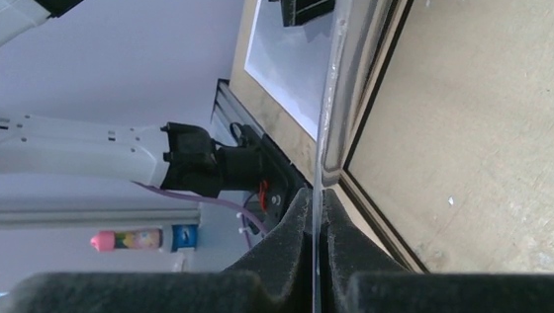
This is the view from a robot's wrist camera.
Between point (x=474, y=51) and point (x=293, y=177), the one closer to the camera is point (x=474, y=51).
Between point (x=204, y=161) and point (x=29, y=197), the one closer to the camera is point (x=204, y=161).
Between point (x=513, y=60) and point (x=71, y=189), the one closer to the camera is point (x=513, y=60).
The image puts point (x=74, y=158) at a depth of 0.508 m.
Between point (x=29, y=197) and point (x=71, y=189), the distance is 0.073 m.
From point (x=74, y=158) to point (x=513, y=60) it is 0.457 m.
